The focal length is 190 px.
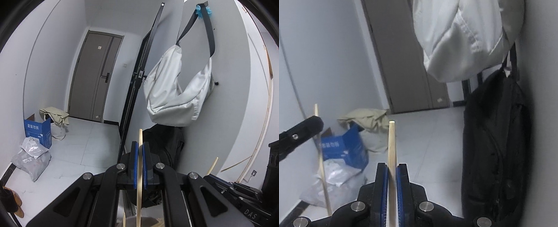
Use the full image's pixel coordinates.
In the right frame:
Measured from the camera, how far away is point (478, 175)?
13.45 inches

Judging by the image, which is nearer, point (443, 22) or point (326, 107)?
point (443, 22)

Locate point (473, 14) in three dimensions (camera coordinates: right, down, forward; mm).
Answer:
(69, -117, 192)

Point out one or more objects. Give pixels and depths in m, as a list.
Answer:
- black bag (494, 153): 0.311 m

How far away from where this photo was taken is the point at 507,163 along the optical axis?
30.7 cm

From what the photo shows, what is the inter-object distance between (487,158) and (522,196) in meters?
0.161

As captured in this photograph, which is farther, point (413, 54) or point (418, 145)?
point (413, 54)

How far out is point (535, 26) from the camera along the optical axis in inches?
9.08

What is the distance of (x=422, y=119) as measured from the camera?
2.270 meters

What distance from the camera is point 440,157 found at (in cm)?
145.4

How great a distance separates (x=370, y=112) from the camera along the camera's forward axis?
160.7cm

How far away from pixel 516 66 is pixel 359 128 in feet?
4.781

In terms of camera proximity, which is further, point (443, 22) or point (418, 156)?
point (418, 156)

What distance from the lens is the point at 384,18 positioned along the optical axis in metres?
2.219

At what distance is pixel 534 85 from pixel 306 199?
4.540 feet

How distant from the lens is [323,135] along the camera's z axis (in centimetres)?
138.0

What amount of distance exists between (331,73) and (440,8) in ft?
5.393

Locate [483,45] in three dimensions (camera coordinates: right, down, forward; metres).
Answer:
(0.082, -0.082, 0.210)
